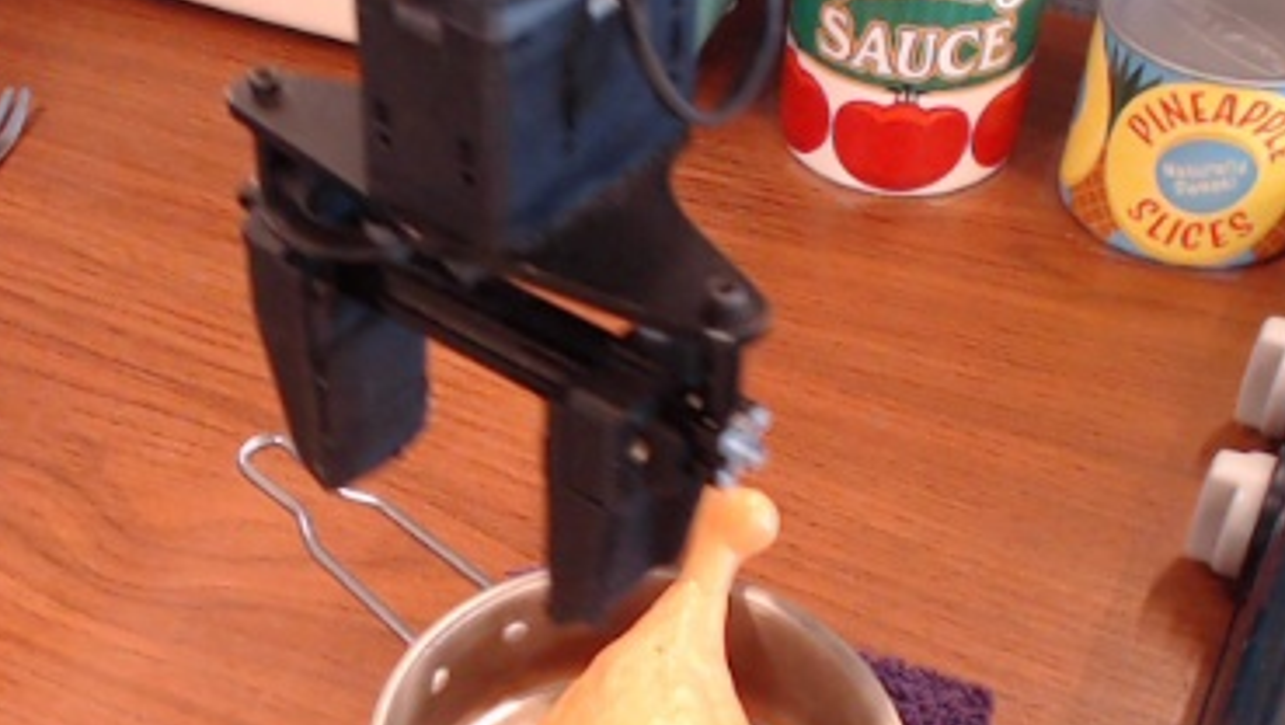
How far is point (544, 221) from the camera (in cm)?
30.4
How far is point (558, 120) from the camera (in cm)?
29.5
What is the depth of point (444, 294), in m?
0.32
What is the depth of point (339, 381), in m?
0.35
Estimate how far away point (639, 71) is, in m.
0.30
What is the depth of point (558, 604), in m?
0.33
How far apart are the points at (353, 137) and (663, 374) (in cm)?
6.4
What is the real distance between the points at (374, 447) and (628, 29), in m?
0.10
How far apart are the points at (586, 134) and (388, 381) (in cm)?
7.4
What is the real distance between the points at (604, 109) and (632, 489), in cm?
5.4
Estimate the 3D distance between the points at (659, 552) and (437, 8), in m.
0.10
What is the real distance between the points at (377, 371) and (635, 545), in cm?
5.7
